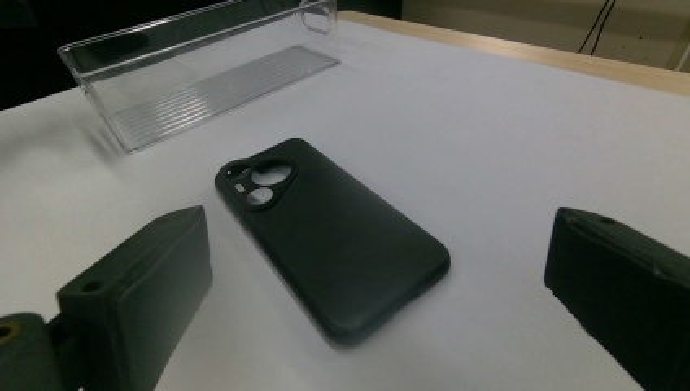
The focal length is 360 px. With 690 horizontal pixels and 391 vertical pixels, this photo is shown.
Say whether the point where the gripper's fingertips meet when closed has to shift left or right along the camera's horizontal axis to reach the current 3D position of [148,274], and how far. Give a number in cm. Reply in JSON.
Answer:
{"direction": "left", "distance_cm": 4.5}

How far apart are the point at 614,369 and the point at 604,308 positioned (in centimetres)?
10.8

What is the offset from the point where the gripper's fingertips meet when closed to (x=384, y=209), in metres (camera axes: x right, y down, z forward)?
(0.016, 0.002, 0.102)

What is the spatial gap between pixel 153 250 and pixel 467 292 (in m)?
0.152

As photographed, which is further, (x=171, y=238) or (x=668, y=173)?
(x=668, y=173)

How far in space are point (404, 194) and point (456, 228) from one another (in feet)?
0.141

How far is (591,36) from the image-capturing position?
4.029 ft

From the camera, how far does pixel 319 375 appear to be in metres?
0.154

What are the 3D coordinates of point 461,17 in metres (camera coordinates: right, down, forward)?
(0.496, -0.755, 1.494)

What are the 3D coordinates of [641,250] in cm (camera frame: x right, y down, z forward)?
(5.3, 1.0, 6.3)

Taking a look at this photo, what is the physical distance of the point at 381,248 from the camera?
19.3 cm

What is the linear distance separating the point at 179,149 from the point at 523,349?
29.2cm

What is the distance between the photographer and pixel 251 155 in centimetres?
29.0

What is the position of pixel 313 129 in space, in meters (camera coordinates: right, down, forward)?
(-0.027, -0.057, 0.311)

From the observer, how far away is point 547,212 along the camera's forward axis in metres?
0.211

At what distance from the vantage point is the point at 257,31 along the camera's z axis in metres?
0.336

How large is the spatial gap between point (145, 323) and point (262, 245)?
5.62 inches

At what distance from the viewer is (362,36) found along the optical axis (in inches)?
18.96

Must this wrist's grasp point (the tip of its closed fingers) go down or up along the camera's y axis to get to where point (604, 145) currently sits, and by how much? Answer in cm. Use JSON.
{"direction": "up", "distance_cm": 4.2}

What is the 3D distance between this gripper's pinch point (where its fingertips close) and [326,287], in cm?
7.9

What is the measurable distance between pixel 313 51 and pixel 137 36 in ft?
0.577

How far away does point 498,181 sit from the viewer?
23.7cm

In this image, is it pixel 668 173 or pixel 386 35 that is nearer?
pixel 668 173

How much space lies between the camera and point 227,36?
0.319m

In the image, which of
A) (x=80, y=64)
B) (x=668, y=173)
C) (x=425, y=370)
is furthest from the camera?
(x=80, y=64)

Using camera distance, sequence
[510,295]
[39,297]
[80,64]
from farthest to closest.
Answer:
[80,64] → [39,297] → [510,295]

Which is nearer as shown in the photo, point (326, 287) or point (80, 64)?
point (326, 287)
